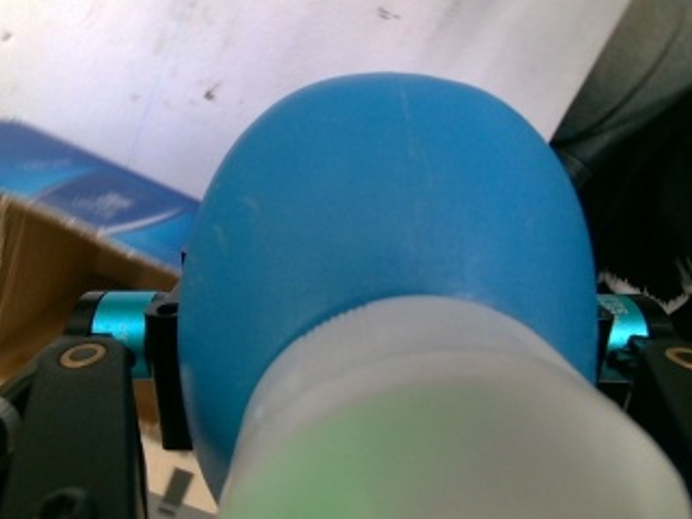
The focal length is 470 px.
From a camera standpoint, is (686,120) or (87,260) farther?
(686,120)

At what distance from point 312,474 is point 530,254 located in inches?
2.18

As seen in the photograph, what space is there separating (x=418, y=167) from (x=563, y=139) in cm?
48.3

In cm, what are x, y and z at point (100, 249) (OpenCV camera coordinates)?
(-20.0, -0.8, 36.8)

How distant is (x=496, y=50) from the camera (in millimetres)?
364

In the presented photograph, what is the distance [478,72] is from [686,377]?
33.1 centimetres

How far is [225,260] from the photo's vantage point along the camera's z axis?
0.086 m

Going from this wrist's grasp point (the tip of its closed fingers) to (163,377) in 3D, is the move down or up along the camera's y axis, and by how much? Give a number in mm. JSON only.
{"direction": "down", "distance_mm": 19}

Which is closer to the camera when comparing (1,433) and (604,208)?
(1,433)

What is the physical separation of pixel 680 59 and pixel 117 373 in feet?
1.802

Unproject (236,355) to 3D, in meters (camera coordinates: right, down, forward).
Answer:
(-0.020, 0.017, 0.082)

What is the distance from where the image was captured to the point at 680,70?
455mm

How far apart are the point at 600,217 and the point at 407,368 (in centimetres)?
48.7

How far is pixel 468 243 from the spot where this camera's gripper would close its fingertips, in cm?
3.7

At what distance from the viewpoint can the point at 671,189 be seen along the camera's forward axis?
44.0cm

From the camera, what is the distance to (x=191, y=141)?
1.188 ft

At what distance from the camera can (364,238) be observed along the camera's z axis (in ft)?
0.266

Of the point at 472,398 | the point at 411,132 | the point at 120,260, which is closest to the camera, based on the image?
the point at 472,398

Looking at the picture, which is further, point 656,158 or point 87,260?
point 656,158

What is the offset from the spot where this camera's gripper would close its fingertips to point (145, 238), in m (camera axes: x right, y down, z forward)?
(-0.106, -0.017, 0.123)

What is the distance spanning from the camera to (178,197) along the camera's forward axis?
350mm

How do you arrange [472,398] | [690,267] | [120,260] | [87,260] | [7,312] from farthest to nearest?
[690,267] > [120,260] > [87,260] > [7,312] > [472,398]

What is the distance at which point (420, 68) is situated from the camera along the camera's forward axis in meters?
0.362

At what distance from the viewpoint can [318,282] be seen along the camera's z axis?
8.0cm

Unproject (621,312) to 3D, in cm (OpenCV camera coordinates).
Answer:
(6.1, 1.2, 10.8)

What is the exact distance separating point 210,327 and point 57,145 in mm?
319

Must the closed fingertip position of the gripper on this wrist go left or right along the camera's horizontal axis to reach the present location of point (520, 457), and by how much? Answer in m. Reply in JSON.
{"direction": "right", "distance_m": 0.017}
